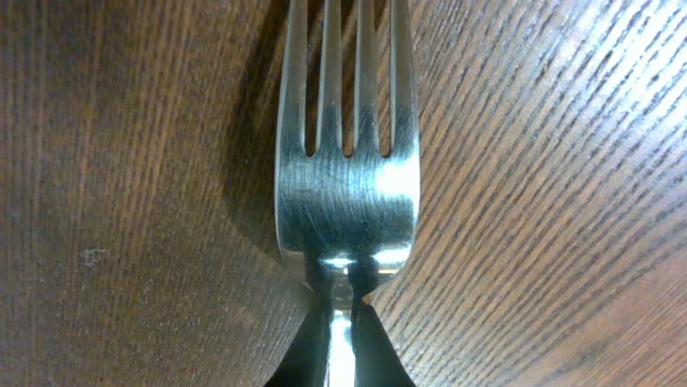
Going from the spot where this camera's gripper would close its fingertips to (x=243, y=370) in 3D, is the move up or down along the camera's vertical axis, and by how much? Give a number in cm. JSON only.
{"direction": "down", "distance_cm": 2.0}

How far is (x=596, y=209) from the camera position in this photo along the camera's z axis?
8.4 centimetres

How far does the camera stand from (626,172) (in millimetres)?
80

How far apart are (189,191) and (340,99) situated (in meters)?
0.04

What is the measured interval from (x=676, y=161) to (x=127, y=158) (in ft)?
0.41

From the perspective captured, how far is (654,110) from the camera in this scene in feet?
0.24

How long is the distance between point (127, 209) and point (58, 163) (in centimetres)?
1.7

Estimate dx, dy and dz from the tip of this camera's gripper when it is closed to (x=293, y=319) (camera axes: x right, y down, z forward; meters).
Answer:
(-0.013, 0.001, 0.003)

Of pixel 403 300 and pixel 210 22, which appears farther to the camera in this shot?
pixel 403 300

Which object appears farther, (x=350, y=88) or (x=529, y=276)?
(x=529, y=276)

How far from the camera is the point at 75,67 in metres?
0.07

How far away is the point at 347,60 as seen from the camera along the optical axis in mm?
69

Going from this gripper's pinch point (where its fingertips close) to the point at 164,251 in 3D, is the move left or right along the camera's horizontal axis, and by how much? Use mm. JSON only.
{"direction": "left", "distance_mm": 44}

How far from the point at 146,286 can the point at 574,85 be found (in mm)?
112

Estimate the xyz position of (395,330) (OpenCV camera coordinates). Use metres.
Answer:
(0.016, 0.040, 0.100)

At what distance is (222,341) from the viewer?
3.98 inches

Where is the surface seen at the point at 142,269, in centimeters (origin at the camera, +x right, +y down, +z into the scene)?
(-5.1, 2.0, 8.9)

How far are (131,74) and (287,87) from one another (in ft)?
0.10

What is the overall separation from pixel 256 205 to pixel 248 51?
0.111 feet

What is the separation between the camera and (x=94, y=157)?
0.08m

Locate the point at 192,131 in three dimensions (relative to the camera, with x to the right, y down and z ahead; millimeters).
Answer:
(-32, -13, 74)

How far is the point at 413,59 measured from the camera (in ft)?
0.23

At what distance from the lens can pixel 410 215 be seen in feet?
0.24

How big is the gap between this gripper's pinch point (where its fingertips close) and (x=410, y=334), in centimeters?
2.3
